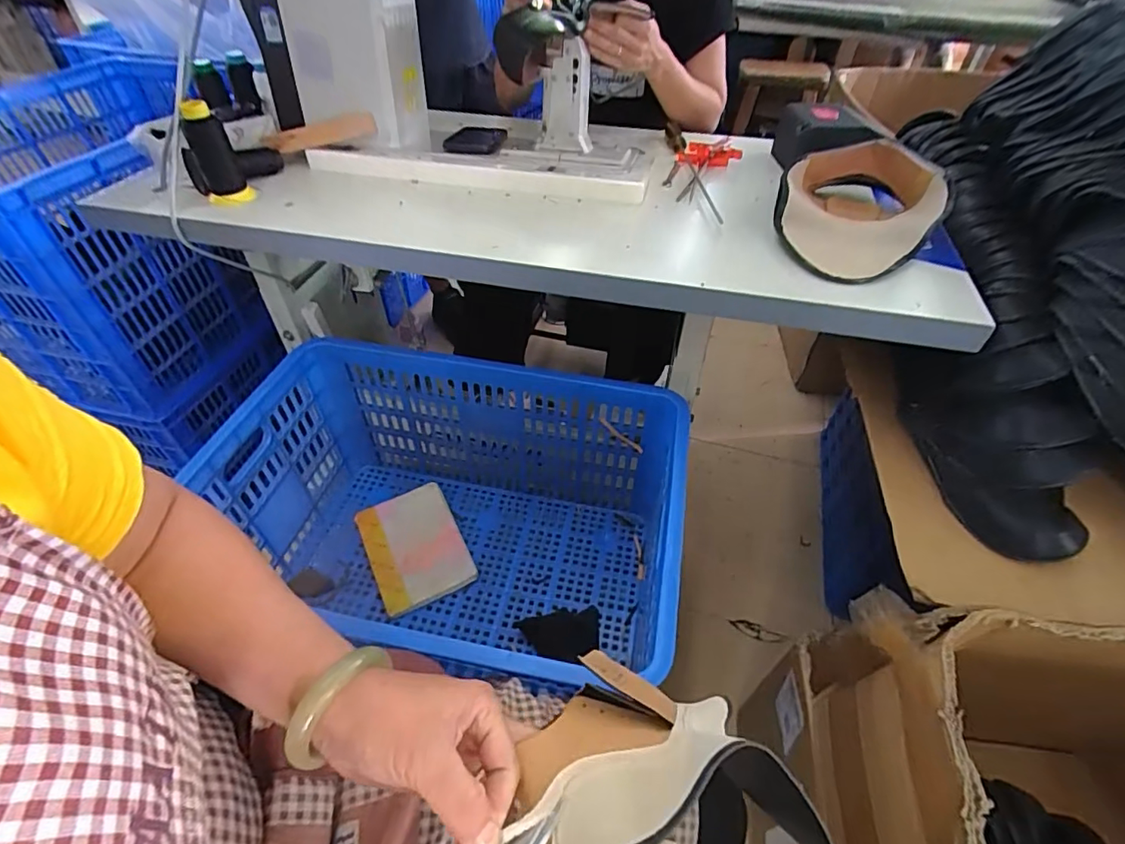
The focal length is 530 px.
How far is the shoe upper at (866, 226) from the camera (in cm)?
67.0
